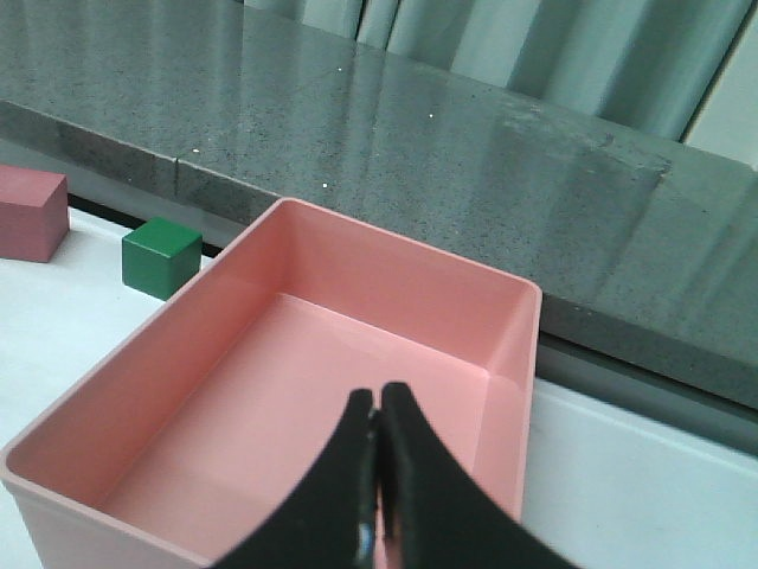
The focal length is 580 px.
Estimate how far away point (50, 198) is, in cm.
51.7
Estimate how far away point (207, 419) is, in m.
0.423
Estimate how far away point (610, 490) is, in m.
0.465
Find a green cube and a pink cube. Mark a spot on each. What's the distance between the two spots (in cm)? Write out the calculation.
Green cube: at (161, 249), depth ≈ 50.5 cm
Pink cube: at (32, 195), depth ≈ 50.9 cm
Gap in the image plane ≈ 12.2 cm
Depth gap = 50.9 - 50.5 = 0.4 cm
Total distance = sqrt(gap in the image plane^2 + depth gap^2) = sqrt(12.2^2 + 0.4^2) = 12.2 cm
